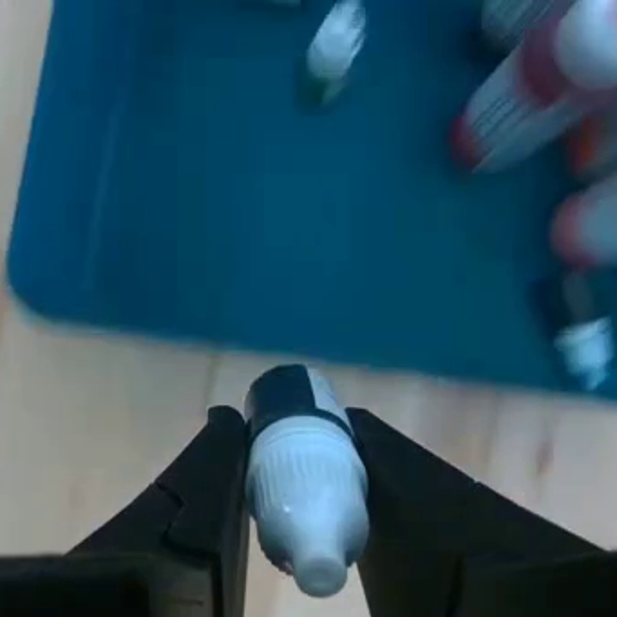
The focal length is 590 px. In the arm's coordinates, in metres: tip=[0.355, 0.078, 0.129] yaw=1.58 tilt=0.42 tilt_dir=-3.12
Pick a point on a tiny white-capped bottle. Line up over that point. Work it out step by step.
Tiny white-capped bottle: pixel (304, 467)
Going straight down, the gripper lands at: (293, 428)
Error right in the image ~ -0.001 m
Error up in the image ~ -0.002 m
Image right, in the arm's axes = (cos(yaw), sin(yaw)) = (cos(1.58), sin(1.58)) = (-0.009, 1.000)
Image up, in the arm's axes = (-sin(yaw), cos(yaw)) = (-1.000, -0.009)
Move = error right * image right + error up * image up = -0.001 * (-0.009, 1.000) + (-0.002) * (-1.000, -0.009) = (0.002, -0.001) m
Target = tip + move = (0.355, 0.078) + (0.002, -0.001) = (0.357, 0.077) m
Length of the move = sqrt(0.002**2 + (-0.001)**2) = 0.002 m
Lined up before the move (within 0.02 m)? 0.002 < 0.02, so yes
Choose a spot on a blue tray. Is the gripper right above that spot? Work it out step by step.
Blue tray: pixel (237, 223)
Going straight down, the gripper lands at: (293, 428)
Error right in the image ~ -0.010 m
Error up in the image ~ 0.074 m
Image right, in the arm's axes = (cos(yaw), sin(yaw)) = (cos(1.58), sin(1.58)) = (-0.009, 1.000)
Image up, in the arm's axes = (-sin(yaw), cos(yaw)) = (-1.000, -0.009)
Move = error right * image right + error up * image up = -0.010 * (-0.009, 1.000) + 0.074 * (-1.000, -0.009) = (-0.074, -0.011) m
Target = tip + move = (0.355, 0.078) + (-0.074, -0.011) = (0.281, 0.067) m
Length of the move = sqrt((-0.074)**2 + (-0.011)**2) = 0.075 m
Lined up (within 0.02 m)? 0.075 >= 0.02, so no
